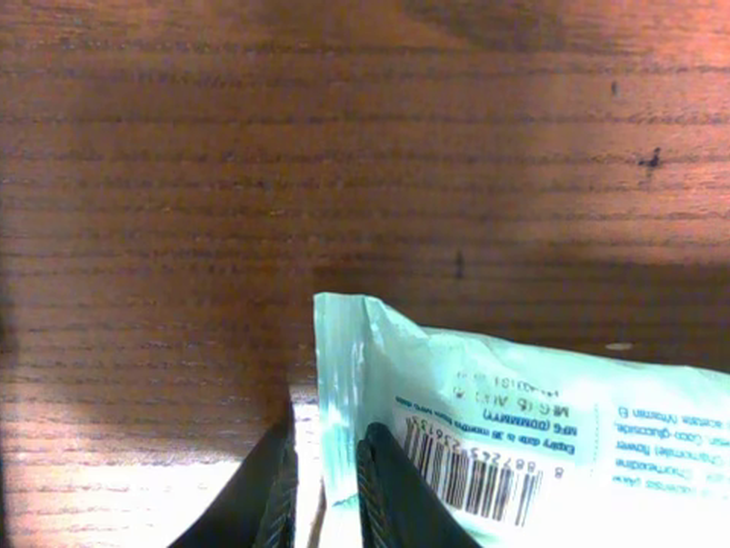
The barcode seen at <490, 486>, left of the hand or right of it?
right
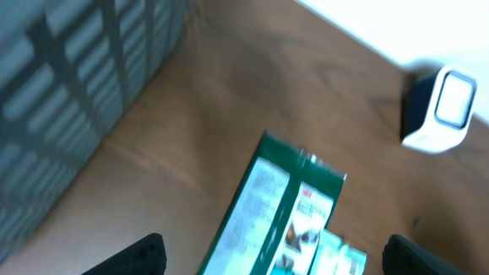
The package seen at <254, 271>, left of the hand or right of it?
left
